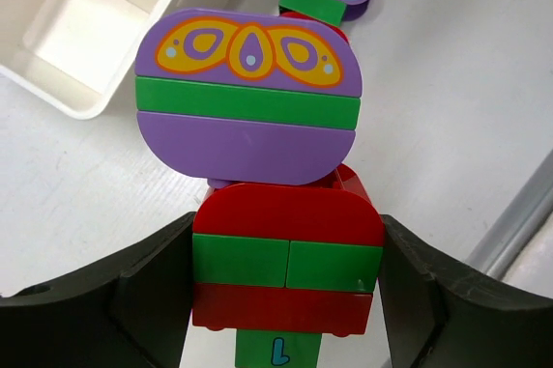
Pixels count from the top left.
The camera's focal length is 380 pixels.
**Question:** What size is the green brick at (224, 259) along its longest edge?
**Answer:** 30 millimeters.

**Question:** Which is at a greater distance from the camera, the white tray or the green brick at (224, 259)?
**Answer:** The white tray.

**Question:** How far is the green lego at (261, 350) from the green brick at (224, 259)?
**Answer:** 41 millimeters.

